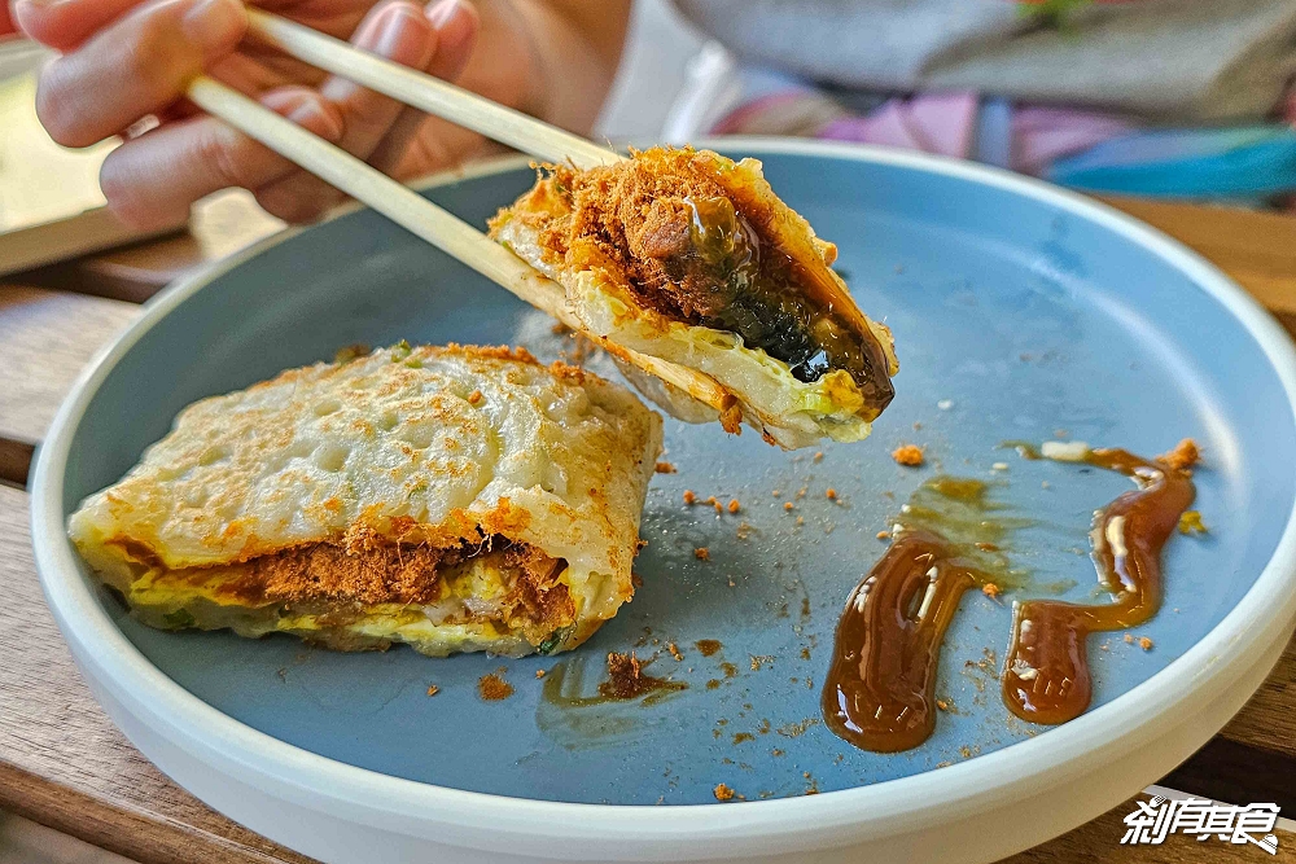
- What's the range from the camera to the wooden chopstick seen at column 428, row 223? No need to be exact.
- 10 in
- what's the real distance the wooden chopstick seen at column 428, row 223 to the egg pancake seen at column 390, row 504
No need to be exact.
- 2 in
